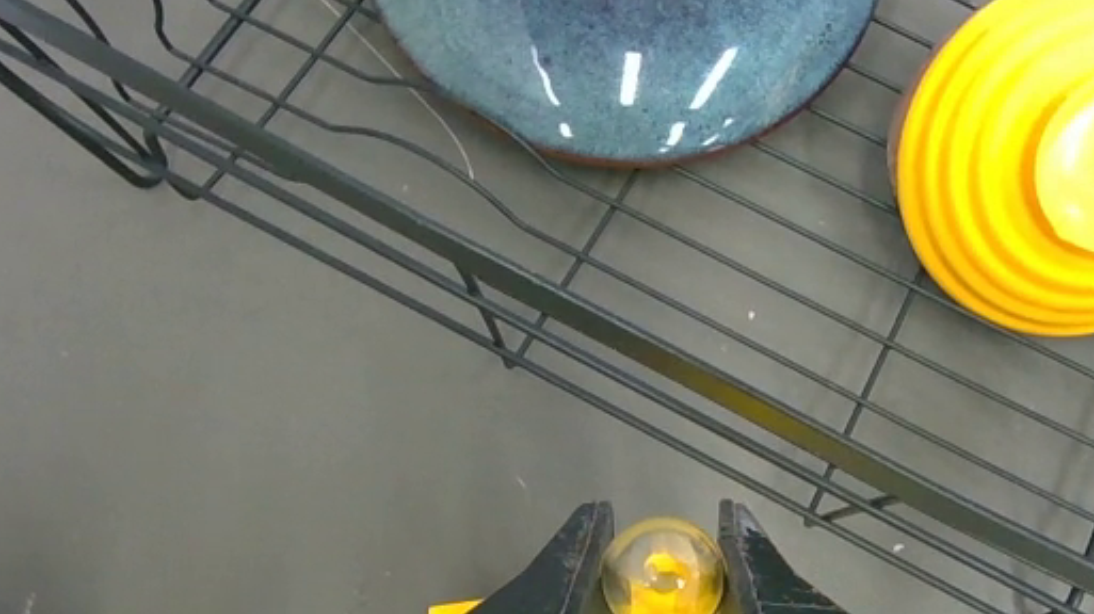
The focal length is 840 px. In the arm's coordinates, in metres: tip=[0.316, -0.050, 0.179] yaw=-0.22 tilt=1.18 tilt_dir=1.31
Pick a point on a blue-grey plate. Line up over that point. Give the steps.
Blue-grey plate: at (628, 35)
Where the gripper would land: (629, 604)
Error right in the picture ≈ -0.005 m
Error up in the picture ≈ 0.198 m
Picture right, in the arm's axes = (cos(yaw), sin(yaw)) = (cos(-0.22), sin(-0.22)) = (0.976, -0.218)
Picture up, in the arm's axes = (-sin(yaw), cos(yaw)) = (0.218, 0.976)
Move = error right × picture right + error up × picture up = -0.005 × (0.976, -0.218) + 0.198 × (0.218, 0.976) = (0.038, 0.194) m
Goal = tip + move = (0.316, -0.050) + (0.038, 0.194) = (0.354, 0.144) m
Distance to move = √(0.038² + 0.194²) = 0.198 m
Lined up before the move (within 0.02 m)? 0.198 ≥ 0.02, so no
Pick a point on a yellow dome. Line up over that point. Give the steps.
Yellow dome: at (1086, 150)
Where the gripper would land: (629, 604)
Error right in the picture ≈ 0.135 m
Error up in the picture ≈ 0.129 m
Picture right, in the arm's axes = (cos(yaw), sin(yaw)) = (cos(-0.22), sin(-0.22)) = (0.976, -0.218)
Picture up, in the arm's axes = (-sin(yaw), cos(yaw)) = (0.218, 0.976)
Move = error right × picture right + error up × picture up = 0.135 × (0.976, -0.218) + 0.129 × (0.218, 0.976) = (0.160, 0.096) m
Goal = tip + move = (0.316, -0.050) + (0.160, 0.096) = (0.476, 0.046) m
Distance to move = √(0.160² + 0.096²) = 0.187 m
Lined up before the move (within 0.02 m)? 0.187 ≥ 0.02, so no
